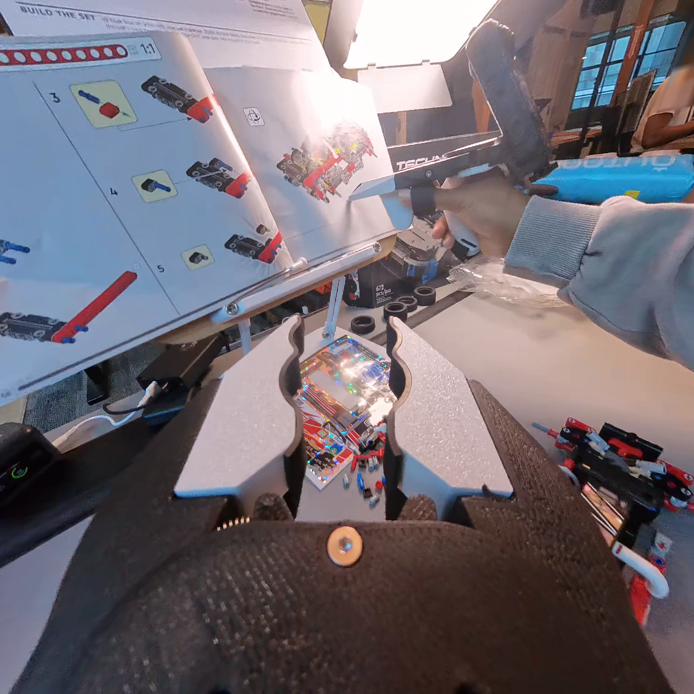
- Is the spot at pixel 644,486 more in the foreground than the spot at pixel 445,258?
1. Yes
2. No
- 1.
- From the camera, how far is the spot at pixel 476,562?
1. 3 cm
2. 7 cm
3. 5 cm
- 3.
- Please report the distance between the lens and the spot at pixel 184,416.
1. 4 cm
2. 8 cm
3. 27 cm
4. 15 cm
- 2.
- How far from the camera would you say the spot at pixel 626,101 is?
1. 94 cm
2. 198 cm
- 2.
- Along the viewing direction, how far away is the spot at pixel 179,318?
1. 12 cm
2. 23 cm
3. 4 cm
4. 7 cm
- 2.
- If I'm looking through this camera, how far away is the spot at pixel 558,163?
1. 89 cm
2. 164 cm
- 1.
